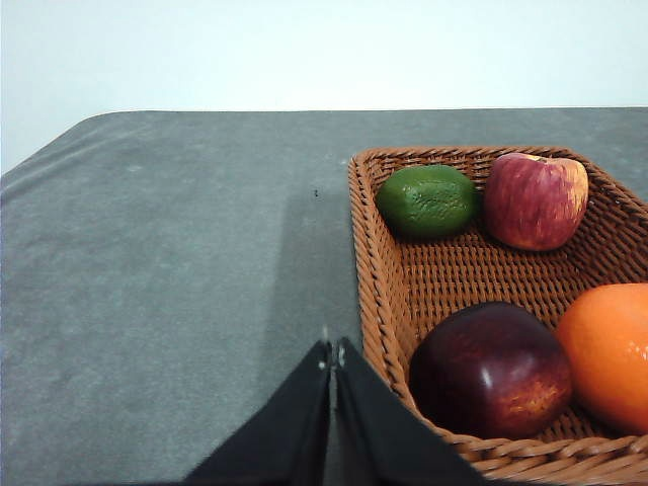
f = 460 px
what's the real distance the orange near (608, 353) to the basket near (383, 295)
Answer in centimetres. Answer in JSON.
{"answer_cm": 10.2}
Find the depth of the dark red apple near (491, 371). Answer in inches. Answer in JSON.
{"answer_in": 7.4}
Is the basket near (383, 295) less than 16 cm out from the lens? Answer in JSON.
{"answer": false}
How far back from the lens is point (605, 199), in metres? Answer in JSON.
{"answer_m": 0.335}
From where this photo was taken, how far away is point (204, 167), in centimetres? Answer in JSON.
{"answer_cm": 53.6}
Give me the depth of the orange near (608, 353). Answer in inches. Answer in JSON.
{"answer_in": 8.0}
